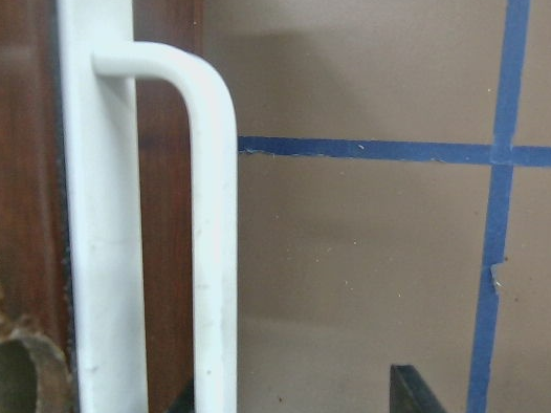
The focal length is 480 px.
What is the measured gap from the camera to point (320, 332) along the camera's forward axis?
0.913 feet

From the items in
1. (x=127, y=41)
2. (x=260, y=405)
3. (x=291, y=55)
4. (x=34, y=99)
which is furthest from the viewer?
(x=260, y=405)

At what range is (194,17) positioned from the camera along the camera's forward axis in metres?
0.255

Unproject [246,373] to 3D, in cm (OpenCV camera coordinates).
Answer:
(-1.8, 10.2, 29.5)

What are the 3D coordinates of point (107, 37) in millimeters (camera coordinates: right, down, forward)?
(-45, -45, 128)

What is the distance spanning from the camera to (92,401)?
0.132 m

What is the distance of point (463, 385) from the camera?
10.23 inches

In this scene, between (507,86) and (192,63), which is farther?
(507,86)

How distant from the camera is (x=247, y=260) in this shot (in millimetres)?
285

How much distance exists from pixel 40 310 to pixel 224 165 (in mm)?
58

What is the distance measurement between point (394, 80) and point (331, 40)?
0.039 meters

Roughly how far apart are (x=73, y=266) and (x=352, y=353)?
189 millimetres

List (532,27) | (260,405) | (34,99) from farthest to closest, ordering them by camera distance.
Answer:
1. (260,405)
2. (532,27)
3. (34,99)

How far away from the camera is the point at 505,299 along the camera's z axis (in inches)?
9.77

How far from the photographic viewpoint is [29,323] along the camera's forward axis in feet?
0.379

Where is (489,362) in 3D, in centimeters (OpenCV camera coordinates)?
(11.2, 8.2, 25.4)

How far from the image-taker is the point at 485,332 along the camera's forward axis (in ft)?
0.830

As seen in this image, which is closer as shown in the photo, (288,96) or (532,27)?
(532,27)

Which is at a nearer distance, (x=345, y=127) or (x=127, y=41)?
(x=127, y=41)

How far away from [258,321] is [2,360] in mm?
141

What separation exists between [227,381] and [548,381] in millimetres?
197

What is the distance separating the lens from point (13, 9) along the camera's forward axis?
0.105 meters

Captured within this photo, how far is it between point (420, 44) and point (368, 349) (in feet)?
0.541
